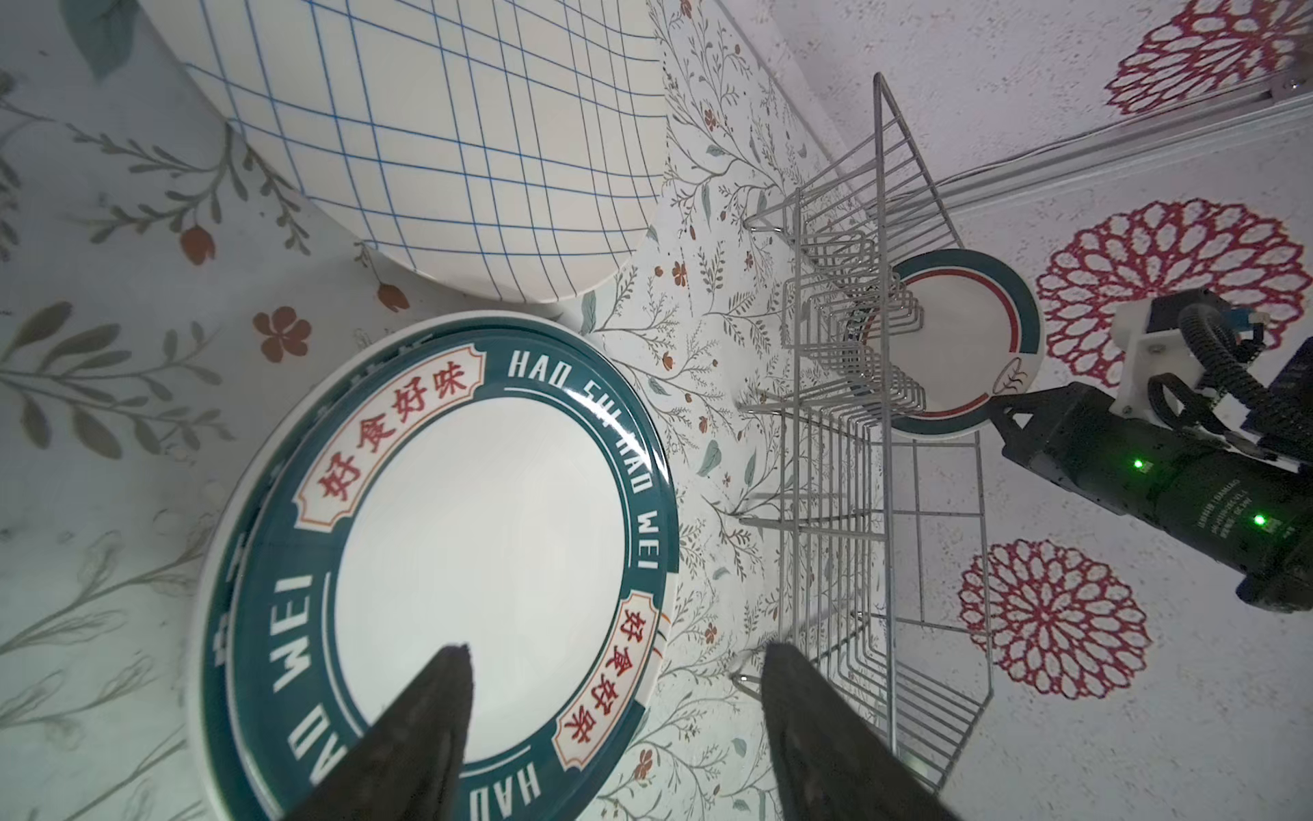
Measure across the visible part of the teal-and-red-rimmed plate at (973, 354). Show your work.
Physical size ≈ 16.9 cm
Edges: (966, 250), (966, 432)
Apparent size = 432 − 250 = 182 px
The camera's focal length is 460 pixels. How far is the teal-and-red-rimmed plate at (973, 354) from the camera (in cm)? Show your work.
Depth = focal length × physical size / apparent size = 460 × 16.9 / 182 = 42.7 cm
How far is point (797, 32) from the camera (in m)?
0.46
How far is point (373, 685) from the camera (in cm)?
15.4
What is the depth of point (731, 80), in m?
0.39
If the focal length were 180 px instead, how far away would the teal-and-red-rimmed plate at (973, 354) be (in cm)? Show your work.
Depth = focal length × physical size / apparent size = 180 × 16.9 / 182 = 16.7 cm
